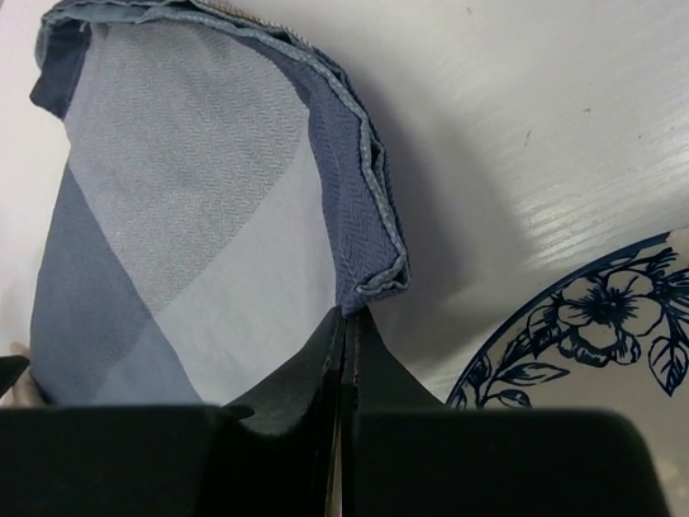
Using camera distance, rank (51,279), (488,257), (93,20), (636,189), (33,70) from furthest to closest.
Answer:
1. (33,70)
2. (51,279)
3. (93,20)
4. (488,257)
5. (636,189)

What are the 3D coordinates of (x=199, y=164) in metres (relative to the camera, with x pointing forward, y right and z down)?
(0.234, -0.067, -0.044)

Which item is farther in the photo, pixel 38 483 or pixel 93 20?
pixel 93 20

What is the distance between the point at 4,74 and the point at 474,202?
483 mm

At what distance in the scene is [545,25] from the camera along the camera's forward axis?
15.5 cm

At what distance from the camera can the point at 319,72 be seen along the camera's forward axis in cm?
17.0

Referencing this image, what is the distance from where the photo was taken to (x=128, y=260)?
27.9cm

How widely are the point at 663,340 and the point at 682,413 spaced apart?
0.021 metres

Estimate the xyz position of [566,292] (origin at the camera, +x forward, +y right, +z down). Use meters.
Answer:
(0.138, 0.063, 0.009)

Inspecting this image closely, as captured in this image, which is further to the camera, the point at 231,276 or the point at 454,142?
the point at 231,276

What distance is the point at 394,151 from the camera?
19.6 centimetres

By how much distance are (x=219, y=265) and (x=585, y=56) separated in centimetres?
17.2

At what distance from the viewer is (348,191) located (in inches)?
6.22

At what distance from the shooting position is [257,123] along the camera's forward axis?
20.9 cm

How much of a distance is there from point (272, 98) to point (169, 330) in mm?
139

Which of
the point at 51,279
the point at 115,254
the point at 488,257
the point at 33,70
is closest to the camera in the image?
the point at 488,257

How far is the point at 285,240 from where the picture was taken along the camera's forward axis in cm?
21.1

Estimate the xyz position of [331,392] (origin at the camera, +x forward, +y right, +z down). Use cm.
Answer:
(8.6, -0.2, 2.3)

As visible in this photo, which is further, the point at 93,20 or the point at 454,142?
the point at 93,20

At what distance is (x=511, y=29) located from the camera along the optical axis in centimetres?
16.3

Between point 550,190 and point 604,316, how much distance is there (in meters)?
0.044

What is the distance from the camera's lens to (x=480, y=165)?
6.79 inches
